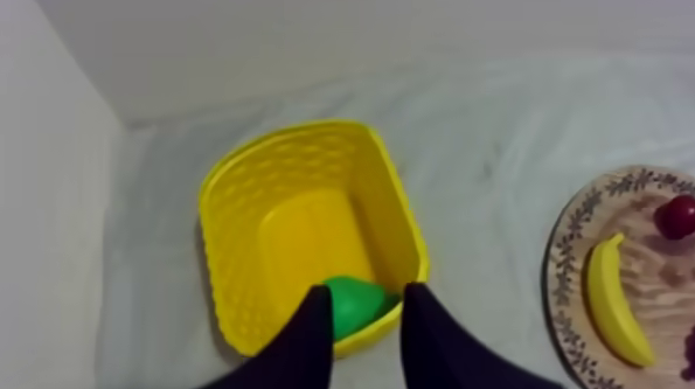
Can you tell me whether the yellow basket seen at x=234, y=252 or the spot seen at x=360, y=313 is closer to the camera?
spot seen at x=360, y=313
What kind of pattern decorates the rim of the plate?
A dark, leafy vine pattern
Straight-line distance, the yellow basket seen at x=234, y=252 to the spot at pixel x=394, y=348 in inches? Roughly is fine. Digits only.
8
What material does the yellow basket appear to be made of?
Moulded plastic
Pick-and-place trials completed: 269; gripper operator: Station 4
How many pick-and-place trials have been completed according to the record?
A total of 269 pick-and-place trials have been completed.
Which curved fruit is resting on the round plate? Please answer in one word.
Banana
Quick check: how far is the spot at pixel x=589, y=332 from the spot at pixel x=82, y=49 in inches? Roughly is fine. Digits only.
29
Camera-to-spot at pixel x=394, y=348 range in inches? Roughly is fine. Digits only.
18
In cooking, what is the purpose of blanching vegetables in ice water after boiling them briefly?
To stop the cooking process
